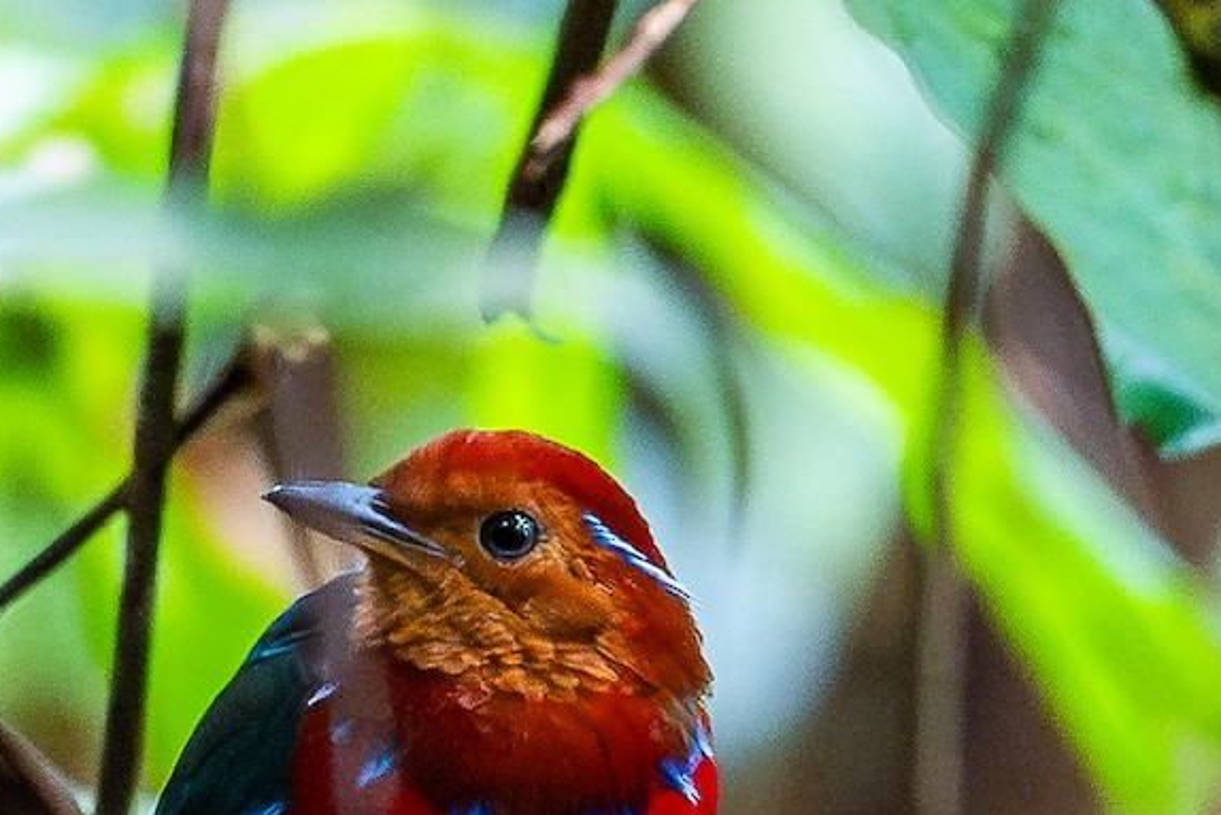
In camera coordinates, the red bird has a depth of 21.6 inches.
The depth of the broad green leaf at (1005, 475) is 23.7 inches.
